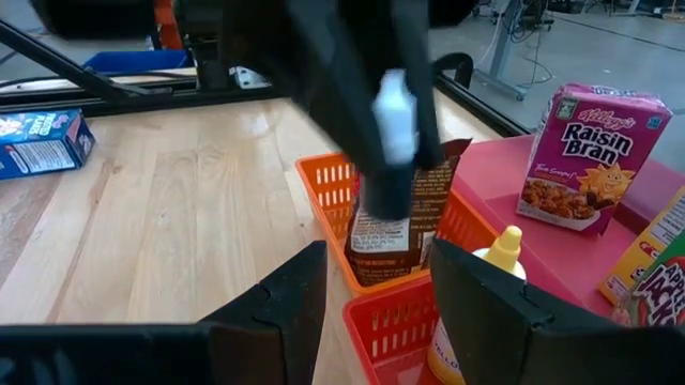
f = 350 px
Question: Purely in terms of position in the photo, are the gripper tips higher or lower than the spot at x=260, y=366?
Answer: higher

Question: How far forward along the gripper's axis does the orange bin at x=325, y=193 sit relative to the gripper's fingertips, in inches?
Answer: 8.4 inches

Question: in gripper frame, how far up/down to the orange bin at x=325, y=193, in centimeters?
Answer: down: 5.9 centimeters

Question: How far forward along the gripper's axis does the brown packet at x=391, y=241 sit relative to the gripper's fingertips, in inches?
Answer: 4.2 inches

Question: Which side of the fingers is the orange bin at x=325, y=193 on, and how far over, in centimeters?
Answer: left: 2.8 centimeters

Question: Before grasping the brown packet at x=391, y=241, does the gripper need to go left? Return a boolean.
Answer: false

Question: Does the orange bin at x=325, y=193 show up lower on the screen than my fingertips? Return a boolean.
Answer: false

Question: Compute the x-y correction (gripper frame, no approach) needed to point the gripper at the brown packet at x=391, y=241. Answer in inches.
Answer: right: 0.8 inches and down: 2.1 inches

